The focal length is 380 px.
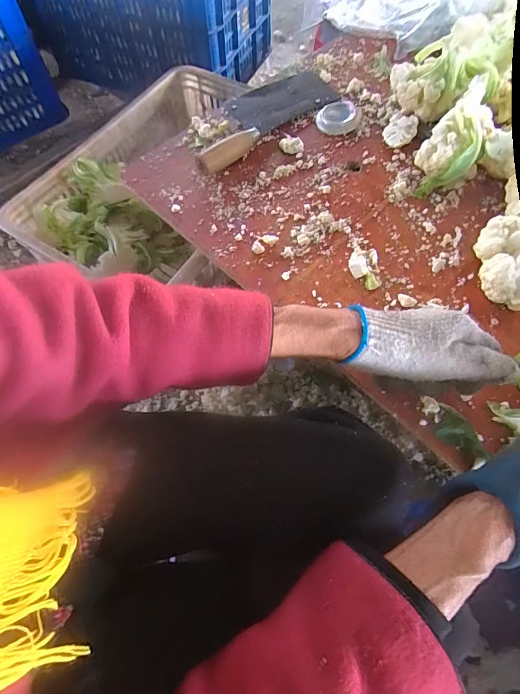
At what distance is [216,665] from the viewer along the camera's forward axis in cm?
23.5

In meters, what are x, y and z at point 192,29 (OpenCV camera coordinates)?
(-0.135, -0.630, 0.749)

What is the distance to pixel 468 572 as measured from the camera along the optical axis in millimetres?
229

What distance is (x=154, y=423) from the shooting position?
341 mm

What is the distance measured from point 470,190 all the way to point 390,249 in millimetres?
144

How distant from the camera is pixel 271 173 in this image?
499 mm

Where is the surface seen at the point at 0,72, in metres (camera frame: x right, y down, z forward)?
(-0.528, -0.560, 0.764)

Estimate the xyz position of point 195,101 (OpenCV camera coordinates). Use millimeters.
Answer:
(-137, -520, 801)

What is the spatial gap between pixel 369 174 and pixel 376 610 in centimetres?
47.6

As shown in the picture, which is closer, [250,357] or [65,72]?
[250,357]

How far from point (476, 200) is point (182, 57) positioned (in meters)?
0.708

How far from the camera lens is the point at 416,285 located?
418mm

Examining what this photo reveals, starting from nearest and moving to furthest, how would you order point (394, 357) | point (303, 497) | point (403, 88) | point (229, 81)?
1. point (394, 357)
2. point (303, 497)
3. point (403, 88)
4. point (229, 81)

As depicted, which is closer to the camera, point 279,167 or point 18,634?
point 18,634

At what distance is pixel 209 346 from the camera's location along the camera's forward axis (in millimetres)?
288

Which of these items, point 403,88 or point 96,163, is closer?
point 403,88

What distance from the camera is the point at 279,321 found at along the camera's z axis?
29.4cm

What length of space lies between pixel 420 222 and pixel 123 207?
50.3cm

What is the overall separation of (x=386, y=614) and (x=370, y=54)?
742 mm

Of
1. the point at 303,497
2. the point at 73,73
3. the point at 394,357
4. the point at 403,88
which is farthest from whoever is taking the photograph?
the point at 73,73

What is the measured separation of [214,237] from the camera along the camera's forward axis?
1.509 ft

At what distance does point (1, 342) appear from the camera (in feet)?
0.688

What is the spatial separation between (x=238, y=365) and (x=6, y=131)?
3.028 feet
